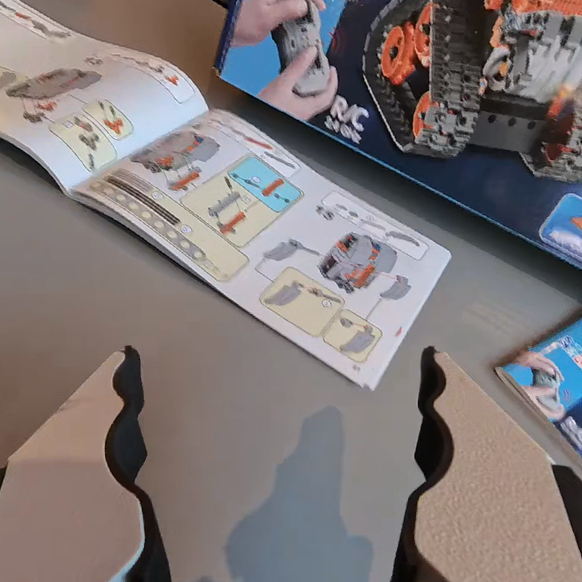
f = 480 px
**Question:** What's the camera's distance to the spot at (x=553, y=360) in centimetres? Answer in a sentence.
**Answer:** It's 25.8 centimeters away.

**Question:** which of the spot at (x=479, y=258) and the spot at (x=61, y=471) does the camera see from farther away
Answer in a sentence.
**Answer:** It's the spot at (x=479, y=258).

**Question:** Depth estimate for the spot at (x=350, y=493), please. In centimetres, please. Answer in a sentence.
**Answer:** It's about 18.5 centimeters away.

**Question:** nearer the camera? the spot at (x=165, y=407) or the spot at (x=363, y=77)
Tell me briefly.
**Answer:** Going with the spot at (x=165, y=407).

